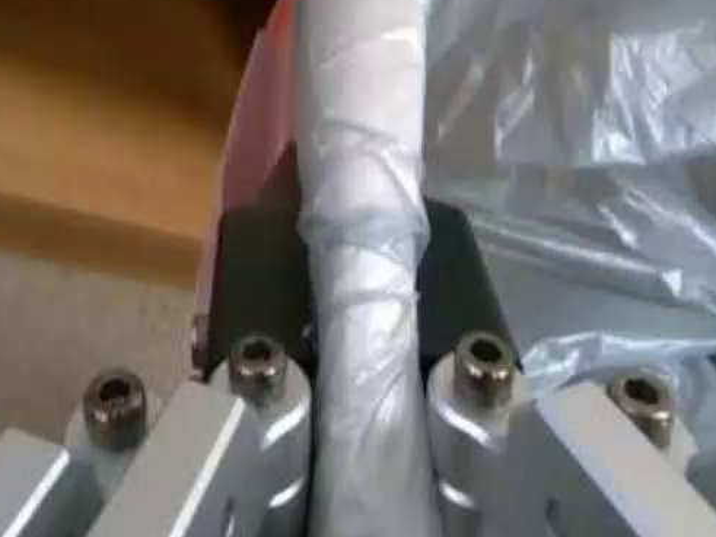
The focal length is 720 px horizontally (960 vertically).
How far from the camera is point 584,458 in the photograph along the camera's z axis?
3.22 inches

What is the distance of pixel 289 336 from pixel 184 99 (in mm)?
445

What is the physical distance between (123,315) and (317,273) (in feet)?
1.381

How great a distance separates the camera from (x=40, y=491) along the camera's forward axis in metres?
0.079

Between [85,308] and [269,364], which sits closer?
[269,364]

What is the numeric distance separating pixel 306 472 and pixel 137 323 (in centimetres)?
43.2

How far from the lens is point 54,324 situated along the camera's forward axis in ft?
1.539

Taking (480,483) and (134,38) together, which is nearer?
(480,483)

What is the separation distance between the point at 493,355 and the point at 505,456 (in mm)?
14

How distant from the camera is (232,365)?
98mm

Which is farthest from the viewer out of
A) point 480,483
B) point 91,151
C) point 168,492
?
point 91,151

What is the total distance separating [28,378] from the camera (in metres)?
0.446

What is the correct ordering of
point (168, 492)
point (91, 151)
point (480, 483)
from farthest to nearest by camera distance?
point (91, 151), point (480, 483), point (168, 492)

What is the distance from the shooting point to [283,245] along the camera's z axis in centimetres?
12.1

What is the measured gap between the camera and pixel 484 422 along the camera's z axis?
9.7cm

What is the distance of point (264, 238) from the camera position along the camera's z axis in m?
0.122

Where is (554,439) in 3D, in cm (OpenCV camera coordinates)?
(2.2, 1.4, 8.5)

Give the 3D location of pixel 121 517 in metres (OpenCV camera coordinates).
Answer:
(-0.025, 0.019, 0.073)

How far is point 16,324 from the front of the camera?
45.5cm

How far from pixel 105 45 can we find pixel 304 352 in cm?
45.5

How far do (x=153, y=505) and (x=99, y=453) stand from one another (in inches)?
0.89

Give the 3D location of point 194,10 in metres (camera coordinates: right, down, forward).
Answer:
(-0.136, -0.160, 0.569)
